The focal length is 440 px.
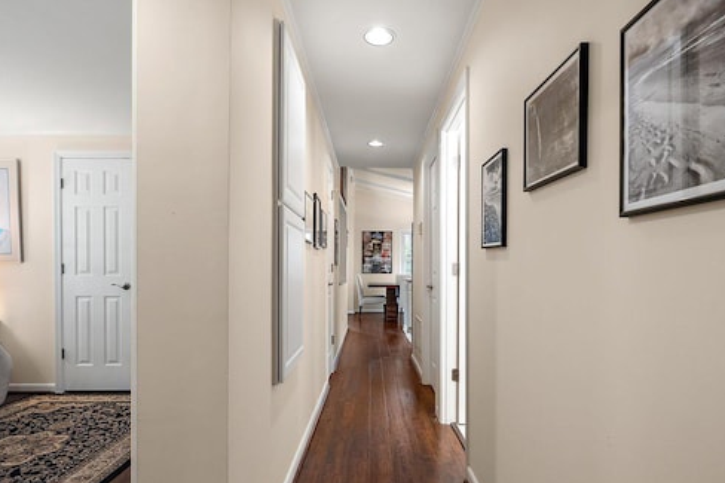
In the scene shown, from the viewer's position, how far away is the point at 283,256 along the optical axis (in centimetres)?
190

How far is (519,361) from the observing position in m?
1.58

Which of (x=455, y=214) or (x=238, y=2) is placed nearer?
(x=238, y=2)

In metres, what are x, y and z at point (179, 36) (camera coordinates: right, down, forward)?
(-0.54, -0.60, 1.37)

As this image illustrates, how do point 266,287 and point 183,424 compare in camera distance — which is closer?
point 183,424

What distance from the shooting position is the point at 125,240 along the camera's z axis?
13.6 ft

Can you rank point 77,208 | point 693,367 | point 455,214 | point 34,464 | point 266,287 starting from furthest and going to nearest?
1. point 77,208
2. point 455,214
3. point 34,464
4. point 266,287
5. point 693,367

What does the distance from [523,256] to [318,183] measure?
6.98ft

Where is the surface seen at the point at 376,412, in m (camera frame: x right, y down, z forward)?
(0.11, 1.35, 3.43)

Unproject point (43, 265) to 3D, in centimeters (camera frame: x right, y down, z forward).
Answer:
(-299, 23, 429)

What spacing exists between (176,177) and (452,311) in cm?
245

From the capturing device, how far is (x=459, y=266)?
336 centimetres

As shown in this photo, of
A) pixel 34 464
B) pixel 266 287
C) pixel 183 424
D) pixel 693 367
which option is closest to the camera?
pixel 693 367

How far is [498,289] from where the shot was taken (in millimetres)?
1862

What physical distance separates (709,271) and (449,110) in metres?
2.48

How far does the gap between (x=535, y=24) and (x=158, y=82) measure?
120 centimetres

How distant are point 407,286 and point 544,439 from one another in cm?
704

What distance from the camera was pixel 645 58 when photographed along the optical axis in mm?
860

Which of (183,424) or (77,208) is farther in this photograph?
(77,208)

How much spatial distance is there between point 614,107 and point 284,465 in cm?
200

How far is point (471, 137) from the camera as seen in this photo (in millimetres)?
2392

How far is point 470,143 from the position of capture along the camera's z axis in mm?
2434

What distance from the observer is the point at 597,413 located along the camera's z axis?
1023mm
